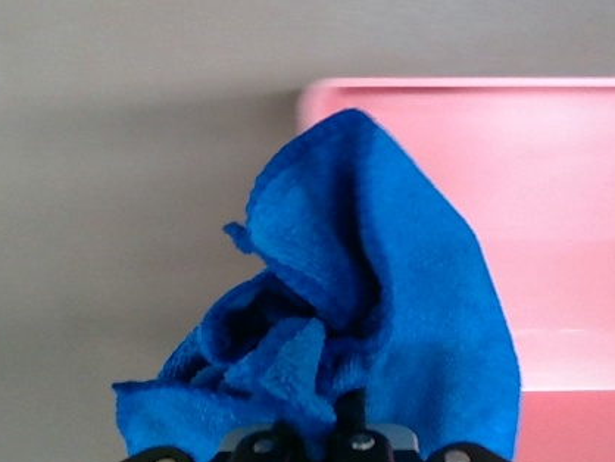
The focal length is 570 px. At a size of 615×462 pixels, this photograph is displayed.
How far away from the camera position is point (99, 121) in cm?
37.3

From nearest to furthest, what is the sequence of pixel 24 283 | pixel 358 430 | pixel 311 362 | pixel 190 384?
pixel 358 430 < pixel 311 362 < pixel 190 384 < pixel 24 283

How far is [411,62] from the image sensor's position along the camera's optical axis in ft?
1.120

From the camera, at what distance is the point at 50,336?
427mm

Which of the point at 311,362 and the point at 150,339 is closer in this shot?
the point at 311,362

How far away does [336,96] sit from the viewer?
0.968 ft

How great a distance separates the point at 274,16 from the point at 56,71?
141 mm

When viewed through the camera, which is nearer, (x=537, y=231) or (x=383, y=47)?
(x=383, y=47)

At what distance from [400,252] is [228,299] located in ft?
0.168

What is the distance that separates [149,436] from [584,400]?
329 mm

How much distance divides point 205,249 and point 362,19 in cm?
18.3

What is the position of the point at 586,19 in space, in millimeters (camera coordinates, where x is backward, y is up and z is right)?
(-322, 128, 169)

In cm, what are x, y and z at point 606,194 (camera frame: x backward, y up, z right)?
(-35.4, 2.3, 19.6)

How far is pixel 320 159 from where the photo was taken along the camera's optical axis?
0.545 feet

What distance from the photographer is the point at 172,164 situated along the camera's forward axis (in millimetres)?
378

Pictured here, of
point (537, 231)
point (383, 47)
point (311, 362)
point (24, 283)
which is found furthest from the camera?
point (24, 283)

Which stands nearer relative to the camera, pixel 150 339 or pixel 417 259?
pixel 417 259

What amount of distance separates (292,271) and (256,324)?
0.065ft

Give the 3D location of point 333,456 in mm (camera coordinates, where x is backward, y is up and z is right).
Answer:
(-117, -45, 5)

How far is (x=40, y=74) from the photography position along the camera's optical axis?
367 mm

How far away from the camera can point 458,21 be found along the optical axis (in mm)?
330

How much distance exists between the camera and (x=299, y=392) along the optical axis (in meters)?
0.147

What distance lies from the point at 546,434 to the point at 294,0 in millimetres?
323
